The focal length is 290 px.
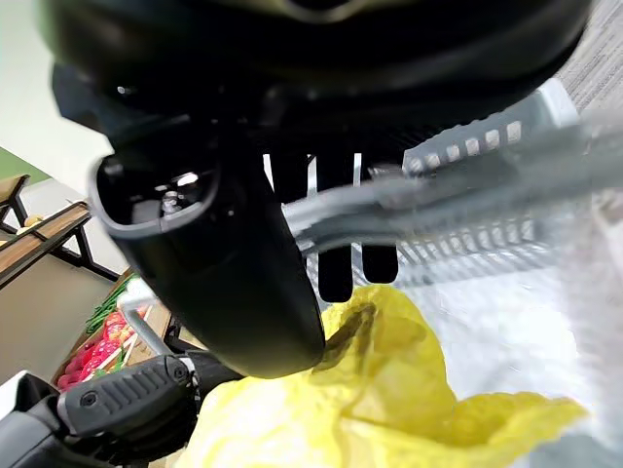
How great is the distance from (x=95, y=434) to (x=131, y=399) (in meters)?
0.016

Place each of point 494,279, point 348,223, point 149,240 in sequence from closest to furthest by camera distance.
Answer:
point 149,240
point 348,223
point 494,279

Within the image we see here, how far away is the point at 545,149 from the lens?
111 mm

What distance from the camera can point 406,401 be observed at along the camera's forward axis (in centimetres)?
9.6

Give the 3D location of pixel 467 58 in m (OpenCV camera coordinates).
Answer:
(0.026, -0.031, 0.048)

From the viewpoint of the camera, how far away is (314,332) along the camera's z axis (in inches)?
3.19

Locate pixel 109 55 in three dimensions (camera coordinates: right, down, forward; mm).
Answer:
(-30, -28, 43)

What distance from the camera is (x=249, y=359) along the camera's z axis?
7.5cm

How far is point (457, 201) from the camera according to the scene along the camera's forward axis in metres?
0.110

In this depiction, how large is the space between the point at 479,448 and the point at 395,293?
6.1 cm

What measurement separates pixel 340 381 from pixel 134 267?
0.247 ft

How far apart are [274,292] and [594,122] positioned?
13.8 centimetres

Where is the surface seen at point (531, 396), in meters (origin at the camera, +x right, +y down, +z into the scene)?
(0.060, 0.041, 0.079)

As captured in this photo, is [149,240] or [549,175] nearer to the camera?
[149,240]

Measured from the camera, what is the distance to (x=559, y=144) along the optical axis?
110 millimetres

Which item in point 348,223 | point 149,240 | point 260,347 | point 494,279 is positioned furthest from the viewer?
point 494,279

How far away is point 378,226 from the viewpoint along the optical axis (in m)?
0.104

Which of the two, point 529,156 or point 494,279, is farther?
point 494,279

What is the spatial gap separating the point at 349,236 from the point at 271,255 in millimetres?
45

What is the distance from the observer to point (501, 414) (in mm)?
83

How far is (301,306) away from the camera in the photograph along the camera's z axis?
0.242ft

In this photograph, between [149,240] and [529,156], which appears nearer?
[149,240]

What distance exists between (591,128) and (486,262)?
0.794 feet
